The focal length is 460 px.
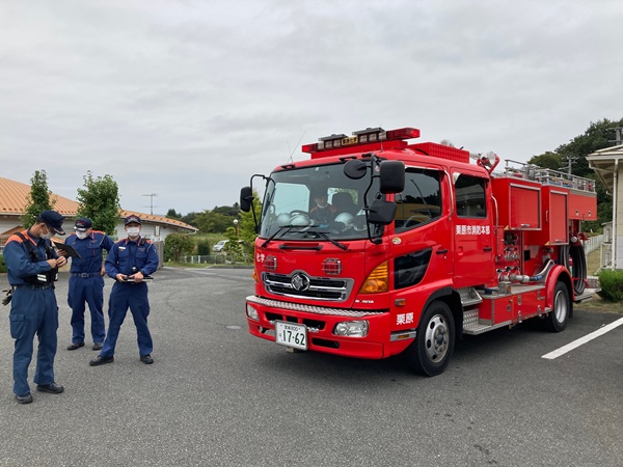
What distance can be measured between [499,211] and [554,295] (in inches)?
78.2

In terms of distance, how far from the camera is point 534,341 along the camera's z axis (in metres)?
6.69

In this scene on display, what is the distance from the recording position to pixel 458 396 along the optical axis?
4.39 m

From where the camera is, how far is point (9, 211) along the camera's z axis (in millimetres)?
23938

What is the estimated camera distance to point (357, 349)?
4.47m

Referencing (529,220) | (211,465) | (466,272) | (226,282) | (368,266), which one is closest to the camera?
(211,465)

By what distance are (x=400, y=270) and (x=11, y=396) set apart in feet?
12.9

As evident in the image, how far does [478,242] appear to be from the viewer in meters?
5.69

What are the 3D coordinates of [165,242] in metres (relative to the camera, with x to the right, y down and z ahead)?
(-11.01, 0.67, 34.75)

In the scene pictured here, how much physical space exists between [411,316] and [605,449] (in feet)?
6.12

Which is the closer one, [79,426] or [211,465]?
[211,465]

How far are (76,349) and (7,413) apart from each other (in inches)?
91.0

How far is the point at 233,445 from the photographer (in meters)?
3.38

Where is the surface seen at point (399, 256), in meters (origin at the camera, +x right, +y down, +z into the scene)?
(0.87, 0.23, 4.55)

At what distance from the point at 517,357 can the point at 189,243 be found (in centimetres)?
3130

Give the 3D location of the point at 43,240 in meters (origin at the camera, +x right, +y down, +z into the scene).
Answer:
(-2.69, 0.07, 4.62)

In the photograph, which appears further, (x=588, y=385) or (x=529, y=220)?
(x=529, y=220)

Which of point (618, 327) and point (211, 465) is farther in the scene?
point (618, 327)

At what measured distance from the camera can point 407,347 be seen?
4.85 meters

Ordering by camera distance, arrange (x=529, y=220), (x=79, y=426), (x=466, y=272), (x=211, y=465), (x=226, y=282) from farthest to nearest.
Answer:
(x=226, y=282), (x=529, y=220), (x=466, y=272), (x=79, y=426), (x=211, y=465)

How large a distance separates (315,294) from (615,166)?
400 inches

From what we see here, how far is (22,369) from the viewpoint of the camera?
14.0 feet

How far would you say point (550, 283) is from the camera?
702 cm
